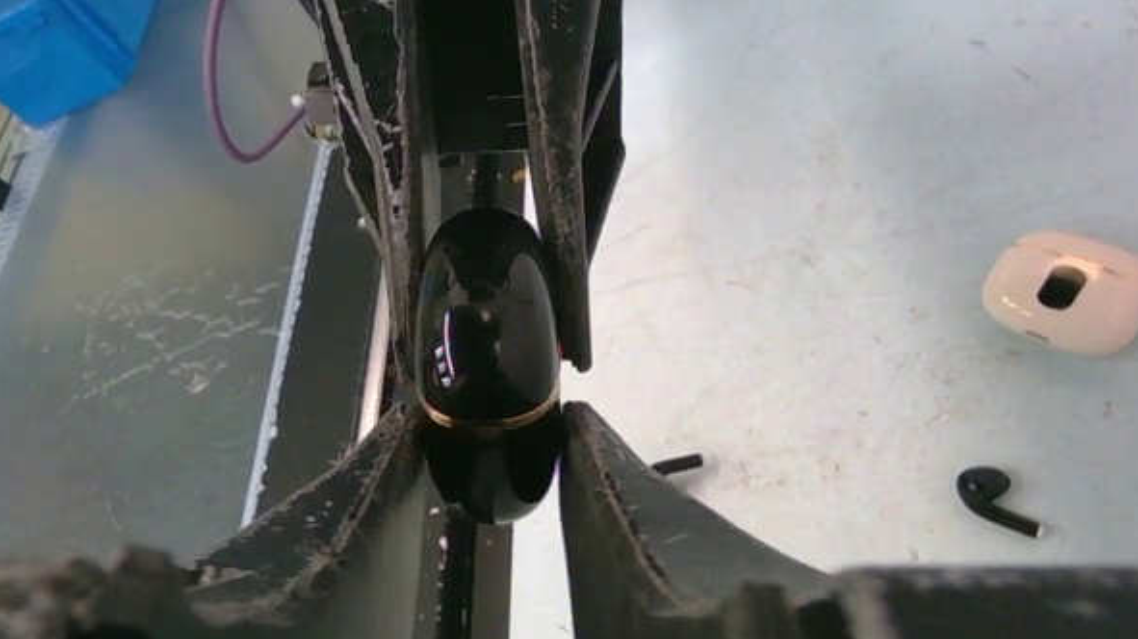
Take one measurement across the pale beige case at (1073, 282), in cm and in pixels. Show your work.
Real size ≈ 4.4 cm
Edges: (1052, 346), (1087, 240)
Size in pixels = √((1087 − 1052)² + (346 − 240)²) = 112 px
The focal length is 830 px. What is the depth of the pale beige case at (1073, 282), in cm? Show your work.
Depth = focal length × real size ÷ size in pixels = 830 × 4.4 ÷ 112 = 32.6 cm
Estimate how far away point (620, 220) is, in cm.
45.3
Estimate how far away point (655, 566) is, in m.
0.077
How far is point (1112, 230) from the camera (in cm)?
33.8
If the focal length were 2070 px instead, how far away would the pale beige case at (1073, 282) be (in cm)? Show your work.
Depth = focal length × real size ÷ size in pixels = 2070 × 4.4 ÷ 112 = 81.3 cm
